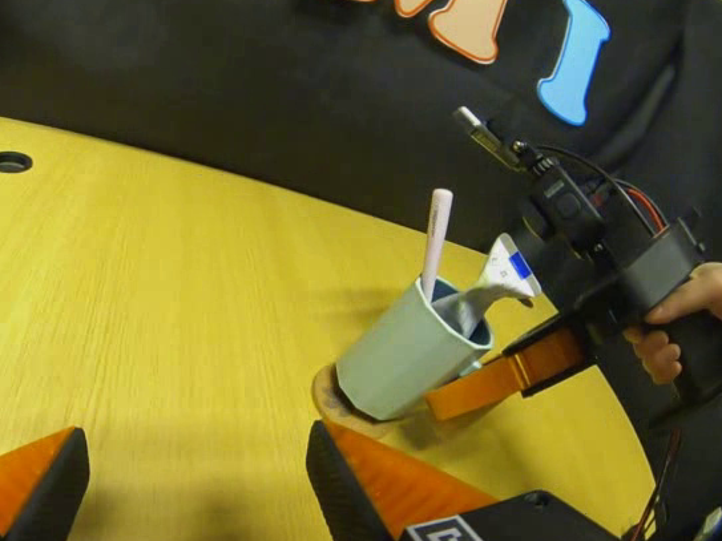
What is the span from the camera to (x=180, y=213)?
44.5cm

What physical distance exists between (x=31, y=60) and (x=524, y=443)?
0.795 m

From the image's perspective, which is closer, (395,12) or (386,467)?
(386,467)

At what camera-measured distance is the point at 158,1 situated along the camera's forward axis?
14.28 inches

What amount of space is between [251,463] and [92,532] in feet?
0.392

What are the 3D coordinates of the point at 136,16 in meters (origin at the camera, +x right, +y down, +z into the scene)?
(-0.229, -0.344, 0.364)

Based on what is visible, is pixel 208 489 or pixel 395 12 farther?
pixel 395 12

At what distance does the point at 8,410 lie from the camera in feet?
0.575

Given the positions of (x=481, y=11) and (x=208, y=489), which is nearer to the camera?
(x=208, y=489)

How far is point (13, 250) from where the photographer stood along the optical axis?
268 mm

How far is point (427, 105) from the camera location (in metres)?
0.580

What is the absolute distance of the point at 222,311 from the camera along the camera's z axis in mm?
359

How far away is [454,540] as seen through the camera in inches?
2.98

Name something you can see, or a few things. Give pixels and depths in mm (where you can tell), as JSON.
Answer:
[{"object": "toothpaste tube", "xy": [497, 275], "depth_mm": 284}, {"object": "round brown coaster", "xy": [329, 395], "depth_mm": 338}, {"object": "pale green cup", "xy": [408, 355], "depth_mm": 296}, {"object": "pink-white toothbrush", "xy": [436, 235]}, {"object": "yellow wooden worktop", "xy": [16, 328], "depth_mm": 219}]

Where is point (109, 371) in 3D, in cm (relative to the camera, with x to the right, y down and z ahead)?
(-16.5, 8.1, 24.5)

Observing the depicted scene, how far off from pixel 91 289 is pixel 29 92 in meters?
0.348

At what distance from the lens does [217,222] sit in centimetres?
47.0

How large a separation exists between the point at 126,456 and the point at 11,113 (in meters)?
0.517
